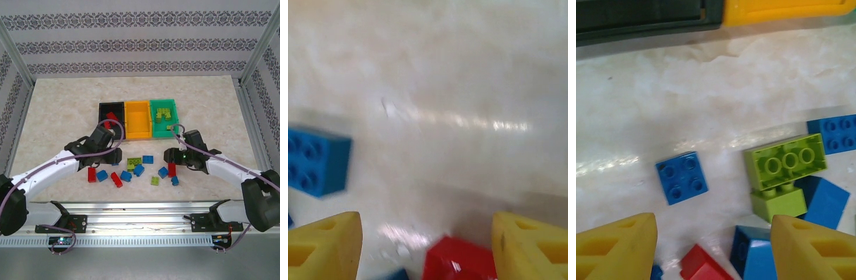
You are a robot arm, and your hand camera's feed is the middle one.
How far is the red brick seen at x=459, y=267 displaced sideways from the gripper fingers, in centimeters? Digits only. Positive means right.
1.2
